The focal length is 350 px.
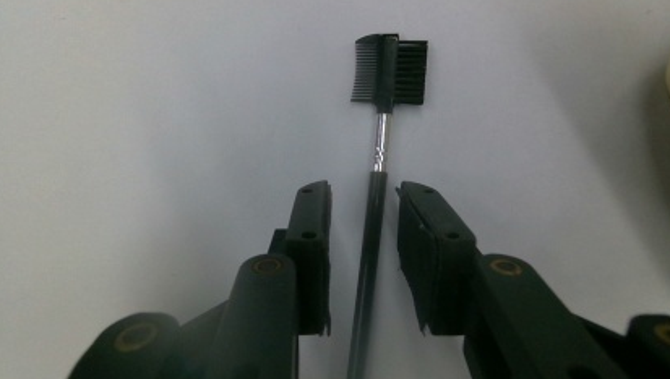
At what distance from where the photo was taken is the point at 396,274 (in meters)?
0.120

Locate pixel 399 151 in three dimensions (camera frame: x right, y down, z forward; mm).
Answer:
(22, -13, 123)

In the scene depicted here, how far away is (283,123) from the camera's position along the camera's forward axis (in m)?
0.127

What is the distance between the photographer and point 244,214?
12.7cm

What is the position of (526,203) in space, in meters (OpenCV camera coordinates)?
(0.064, 0.005, 0.117)

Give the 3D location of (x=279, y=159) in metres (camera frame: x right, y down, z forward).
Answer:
(-0.020, -0.011, 0.127)

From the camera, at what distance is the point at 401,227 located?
0.095 meters

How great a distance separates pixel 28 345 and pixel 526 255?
0.607ft

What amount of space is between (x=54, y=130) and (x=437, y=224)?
149 millimetres

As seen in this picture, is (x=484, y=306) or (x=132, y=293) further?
(x=132, y=293)

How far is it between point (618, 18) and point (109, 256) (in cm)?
19.9

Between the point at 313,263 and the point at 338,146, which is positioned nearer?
the point at 313,263

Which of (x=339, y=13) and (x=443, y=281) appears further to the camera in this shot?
(x=339, y=13)

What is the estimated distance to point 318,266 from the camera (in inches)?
2.89

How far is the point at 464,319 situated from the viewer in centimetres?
7.2

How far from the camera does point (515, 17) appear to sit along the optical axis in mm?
121

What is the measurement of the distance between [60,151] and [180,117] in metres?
0.051

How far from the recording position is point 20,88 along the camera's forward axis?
14.0cm

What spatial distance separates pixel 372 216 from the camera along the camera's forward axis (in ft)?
0.394

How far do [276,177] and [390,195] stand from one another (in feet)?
0.134

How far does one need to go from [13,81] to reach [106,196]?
2.46 inches
